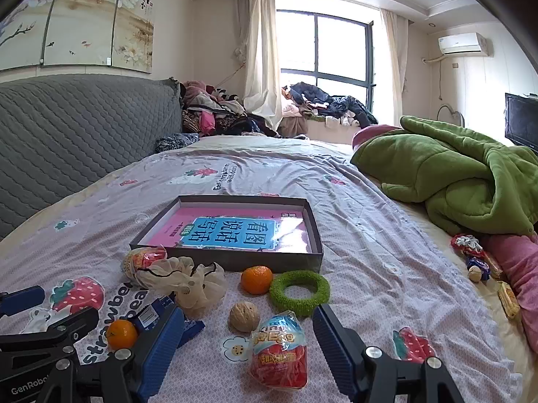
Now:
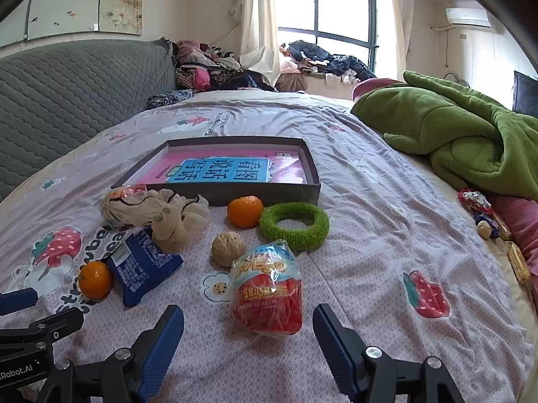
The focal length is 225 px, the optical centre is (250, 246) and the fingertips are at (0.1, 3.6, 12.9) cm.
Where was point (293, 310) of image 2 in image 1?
[300, 370]
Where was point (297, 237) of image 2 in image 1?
[303, 305]
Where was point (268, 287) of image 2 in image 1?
[281, 354]
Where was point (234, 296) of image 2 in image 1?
[252, 359]
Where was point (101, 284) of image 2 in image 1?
[129, 340]
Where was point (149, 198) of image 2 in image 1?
[176, 272]
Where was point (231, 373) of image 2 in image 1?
out of view
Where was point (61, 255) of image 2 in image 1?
[84, 307]
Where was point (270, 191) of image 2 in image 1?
[278, 258]
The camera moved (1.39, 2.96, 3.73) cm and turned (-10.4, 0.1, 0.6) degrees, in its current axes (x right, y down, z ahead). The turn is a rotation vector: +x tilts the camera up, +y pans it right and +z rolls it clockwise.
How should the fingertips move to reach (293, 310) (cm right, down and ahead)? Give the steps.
Same point in image 1: (300, 370)
Lens distortion: too large to triangulate
Estimated depth ~ 13.9 cm
Right of the camera ~ 2.8 cm
Down from the camera ~ 4.1 cm
From the fingertips = (right, down, depth) - fingertips = (2.8, 4.1, 13.9) - (0.1, 3.6, 12.9) = (2.7, 0.5, 1.0) cm
Would the fingertips close on that exact spot? maybe
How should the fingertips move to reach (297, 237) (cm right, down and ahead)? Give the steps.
Same point in image 1: (303, 305)
Lens distortion: too large to triangulate
Estimated depth ~ 21.1 cm
Right of the camera = (x - centre x) * depth / focal length = (297 - 250) * 21.1 / 225 = 4.4 cm
Down from the camera = (y - centre y) * depth / focal length = (237 - 246) * 21.1 / 225 = -0.8 cm
From the fingertips = (right, down, depth) - fingertips = (4.4, -0.8, 21.1) - (0.1, 3.6, 12.9) = (4.3, -4.4, 8.2) cm
Would the fingertips close on that exact spot? no
